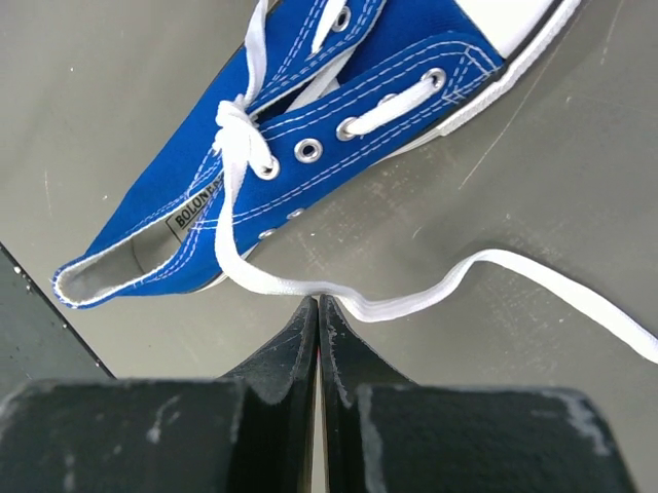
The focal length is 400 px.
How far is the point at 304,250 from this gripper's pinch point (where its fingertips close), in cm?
7.5

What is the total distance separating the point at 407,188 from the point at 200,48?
0.133m

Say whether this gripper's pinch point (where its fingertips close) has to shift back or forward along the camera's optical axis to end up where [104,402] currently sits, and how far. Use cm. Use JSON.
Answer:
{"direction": "back", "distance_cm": 11.6}

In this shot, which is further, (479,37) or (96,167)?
(96,167)

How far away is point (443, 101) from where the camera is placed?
0.482 ft

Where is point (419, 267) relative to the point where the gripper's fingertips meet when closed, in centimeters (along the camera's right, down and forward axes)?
(4.9, -1.1, 5.3)

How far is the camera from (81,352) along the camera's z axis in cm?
29.4

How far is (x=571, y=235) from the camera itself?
178mm

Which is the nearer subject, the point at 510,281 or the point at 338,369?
the point at 338,369

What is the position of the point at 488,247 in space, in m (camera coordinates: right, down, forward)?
(0.076, -0.001, 0.190)

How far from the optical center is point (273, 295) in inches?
9.15

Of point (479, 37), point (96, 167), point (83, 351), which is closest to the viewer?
point (479, 37)

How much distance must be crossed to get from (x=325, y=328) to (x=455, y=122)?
10.5 centimetres

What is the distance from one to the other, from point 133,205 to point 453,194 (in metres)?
0.155

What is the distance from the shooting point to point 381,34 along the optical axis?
0.148 meters

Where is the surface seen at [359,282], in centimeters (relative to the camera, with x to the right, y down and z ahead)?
(1.6, 1.8, 21.4)

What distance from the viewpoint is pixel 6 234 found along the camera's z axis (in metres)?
0.294

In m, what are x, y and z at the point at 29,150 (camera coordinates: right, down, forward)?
(-0.202, -0.067, 0.268)

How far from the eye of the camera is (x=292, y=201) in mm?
157

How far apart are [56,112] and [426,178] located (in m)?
0.234

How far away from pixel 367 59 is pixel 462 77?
0.036m

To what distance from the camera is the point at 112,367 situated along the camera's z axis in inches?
11.37

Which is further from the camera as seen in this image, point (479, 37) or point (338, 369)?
point (479, 37)

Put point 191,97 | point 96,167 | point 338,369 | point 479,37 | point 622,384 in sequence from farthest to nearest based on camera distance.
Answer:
point 96,167
point 191,97
point 622,384
point 479,37
point 338,369

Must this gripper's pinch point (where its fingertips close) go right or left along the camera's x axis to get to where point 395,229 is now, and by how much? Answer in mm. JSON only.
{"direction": "right", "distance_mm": 37}

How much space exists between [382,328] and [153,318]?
0.154m

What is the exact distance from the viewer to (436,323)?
20.6 centimetres
